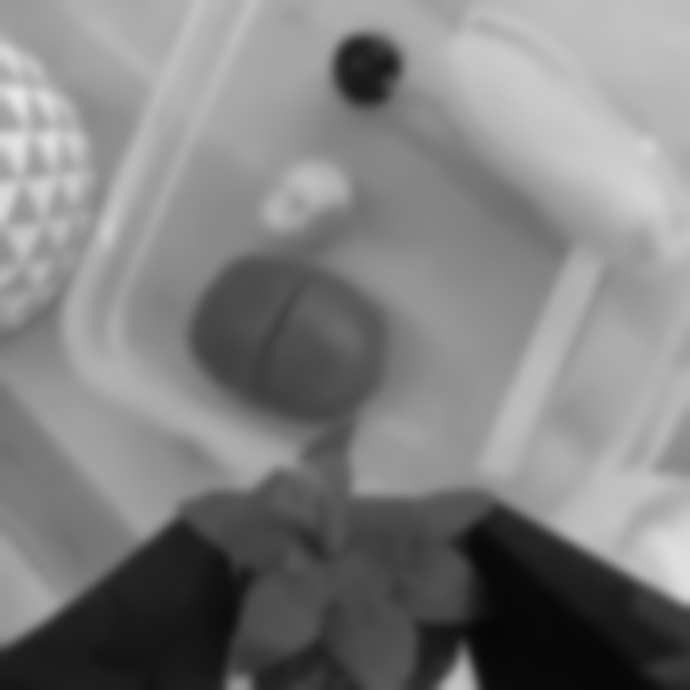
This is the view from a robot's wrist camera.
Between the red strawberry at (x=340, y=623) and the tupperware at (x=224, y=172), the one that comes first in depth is the red strawberry.
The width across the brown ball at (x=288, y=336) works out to 2.5 inches.
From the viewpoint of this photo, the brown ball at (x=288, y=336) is 8.9 inches away.
